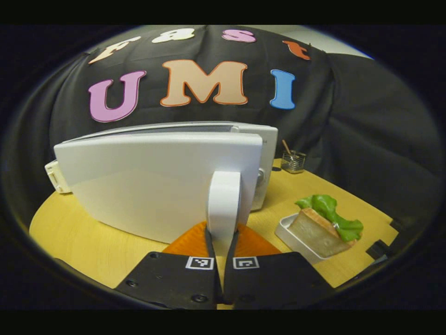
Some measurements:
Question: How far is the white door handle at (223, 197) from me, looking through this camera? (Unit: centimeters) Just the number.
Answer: 10.6

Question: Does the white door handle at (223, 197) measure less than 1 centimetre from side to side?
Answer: nope

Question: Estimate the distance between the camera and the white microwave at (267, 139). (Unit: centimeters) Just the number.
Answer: 25.1

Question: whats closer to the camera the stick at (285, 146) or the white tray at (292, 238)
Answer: white tray

